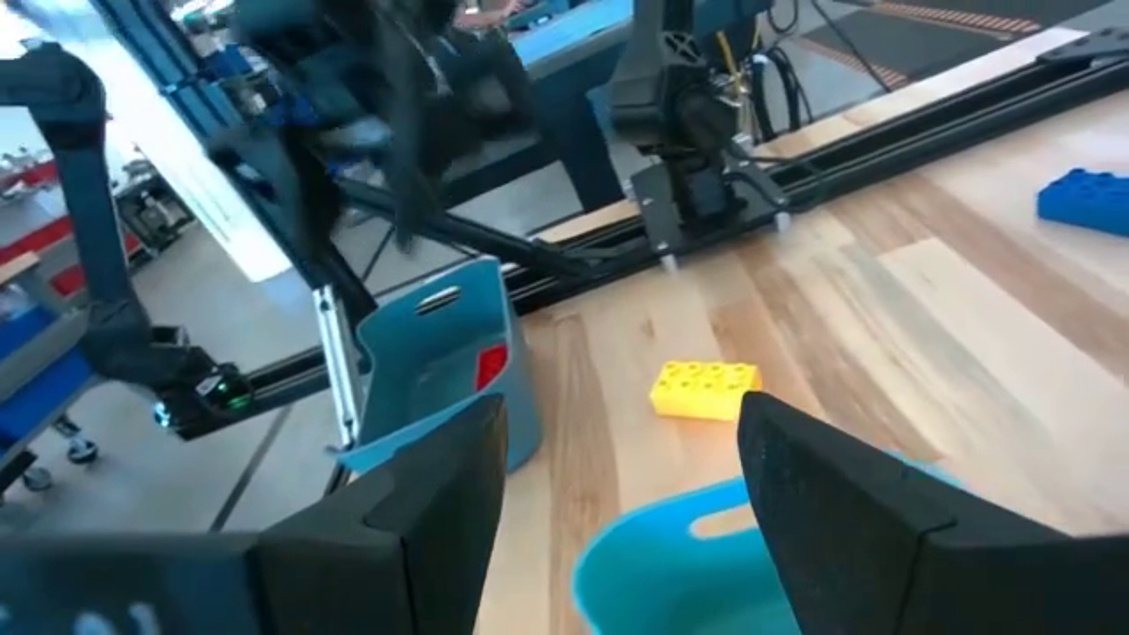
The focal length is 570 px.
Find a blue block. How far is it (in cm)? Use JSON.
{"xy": [1084, 201], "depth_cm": 35.9}
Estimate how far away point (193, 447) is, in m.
2.646
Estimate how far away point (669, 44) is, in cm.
44.9
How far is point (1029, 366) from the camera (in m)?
0.304
